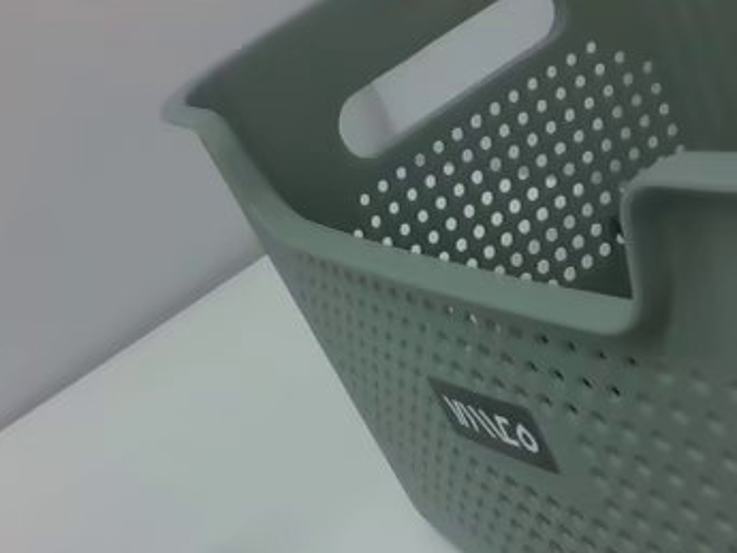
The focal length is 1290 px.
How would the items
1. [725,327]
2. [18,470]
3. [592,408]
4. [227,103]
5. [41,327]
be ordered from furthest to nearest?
[41,327] → [18,470] → [227,103] → [592,408] → [725,327]

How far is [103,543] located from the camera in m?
0.633

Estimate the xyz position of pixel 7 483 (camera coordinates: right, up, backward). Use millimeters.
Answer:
(-210, -121, -753)

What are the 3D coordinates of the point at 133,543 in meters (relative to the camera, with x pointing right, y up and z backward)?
(-0.113, -0.129, -0.619)

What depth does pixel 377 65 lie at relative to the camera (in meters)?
0.521

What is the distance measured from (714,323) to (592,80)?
0.335 metres

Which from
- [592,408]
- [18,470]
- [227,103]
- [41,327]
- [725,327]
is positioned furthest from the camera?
[41,327]

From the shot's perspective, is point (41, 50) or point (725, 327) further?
point (41, 50)

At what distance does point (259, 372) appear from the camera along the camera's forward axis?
726 mm

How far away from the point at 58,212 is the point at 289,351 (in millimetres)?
218

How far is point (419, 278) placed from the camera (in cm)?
32.5

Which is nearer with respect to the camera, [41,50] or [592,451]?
[592,451]

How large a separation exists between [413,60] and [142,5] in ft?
0.596

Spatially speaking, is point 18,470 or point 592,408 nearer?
point 592,408

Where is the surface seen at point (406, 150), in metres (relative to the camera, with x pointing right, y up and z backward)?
(0.016, 0.051, -0.531)

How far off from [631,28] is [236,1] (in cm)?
39.1

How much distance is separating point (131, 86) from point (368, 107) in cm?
17.2

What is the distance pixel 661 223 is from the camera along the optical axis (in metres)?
0.227

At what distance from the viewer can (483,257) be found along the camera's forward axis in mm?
552

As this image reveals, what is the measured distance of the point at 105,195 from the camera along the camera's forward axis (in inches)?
34.22

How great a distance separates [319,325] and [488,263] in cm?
11.9

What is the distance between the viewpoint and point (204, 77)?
48.1cm

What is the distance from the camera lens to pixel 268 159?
19.63 inches
